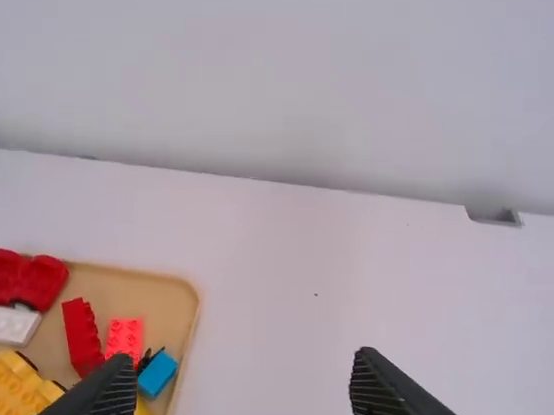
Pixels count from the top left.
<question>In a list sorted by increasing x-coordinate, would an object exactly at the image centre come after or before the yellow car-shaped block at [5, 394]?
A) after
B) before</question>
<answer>A</answer>
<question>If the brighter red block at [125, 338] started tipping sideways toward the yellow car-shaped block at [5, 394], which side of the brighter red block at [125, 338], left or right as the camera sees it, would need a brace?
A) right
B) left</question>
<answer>B</answer>
